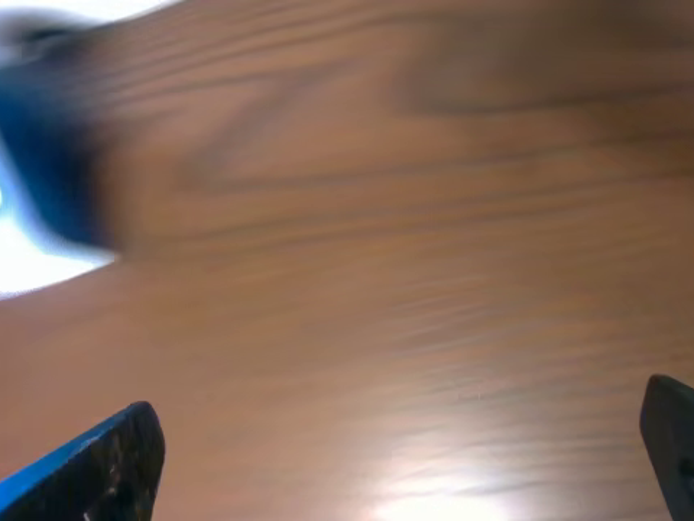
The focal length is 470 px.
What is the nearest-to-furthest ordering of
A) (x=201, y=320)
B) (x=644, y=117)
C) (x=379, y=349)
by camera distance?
(x=644, y=117) < (x=379, y=349) < (x=201, y=320)

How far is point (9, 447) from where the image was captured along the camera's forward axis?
0.331 m

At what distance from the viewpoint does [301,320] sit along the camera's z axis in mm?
247

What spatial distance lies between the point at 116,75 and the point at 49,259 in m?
0.116

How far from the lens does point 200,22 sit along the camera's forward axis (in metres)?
0.272

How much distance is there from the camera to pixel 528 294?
0.667 feet

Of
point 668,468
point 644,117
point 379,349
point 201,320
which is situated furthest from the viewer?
point 201,320

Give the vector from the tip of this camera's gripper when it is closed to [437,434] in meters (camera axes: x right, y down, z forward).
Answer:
(0.035, 0.048, 0.125)

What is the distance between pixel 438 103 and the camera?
21.9 cm

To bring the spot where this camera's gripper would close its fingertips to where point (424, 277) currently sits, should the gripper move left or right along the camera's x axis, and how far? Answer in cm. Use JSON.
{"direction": "right", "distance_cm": 2.9}

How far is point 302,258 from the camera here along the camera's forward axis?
0.246m

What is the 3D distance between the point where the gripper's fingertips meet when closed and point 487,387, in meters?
0.131

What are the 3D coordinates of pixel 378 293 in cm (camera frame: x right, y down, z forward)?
(1.6, 1.6, 23.1)

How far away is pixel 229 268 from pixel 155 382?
0.277ft

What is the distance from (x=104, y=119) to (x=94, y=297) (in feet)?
0.358

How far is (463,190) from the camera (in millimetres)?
214

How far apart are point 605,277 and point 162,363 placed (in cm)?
24.0

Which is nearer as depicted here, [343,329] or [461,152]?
[461,152]

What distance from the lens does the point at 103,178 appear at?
0.299 metres

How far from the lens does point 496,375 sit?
0.208 metres

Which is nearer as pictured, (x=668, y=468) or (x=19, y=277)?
(x=668, y=468)

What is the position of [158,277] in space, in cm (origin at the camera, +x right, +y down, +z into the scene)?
(-10.9, 1.0, 28.3)

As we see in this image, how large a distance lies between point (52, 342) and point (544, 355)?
29.8cm

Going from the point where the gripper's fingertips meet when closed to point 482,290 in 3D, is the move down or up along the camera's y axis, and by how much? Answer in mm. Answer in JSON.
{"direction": "up", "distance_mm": 21}

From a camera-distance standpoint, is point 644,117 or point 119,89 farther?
point 119,89

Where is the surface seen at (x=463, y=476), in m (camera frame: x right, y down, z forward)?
(0.054, 0.101, 0.214)

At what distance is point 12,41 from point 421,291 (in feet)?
0.955
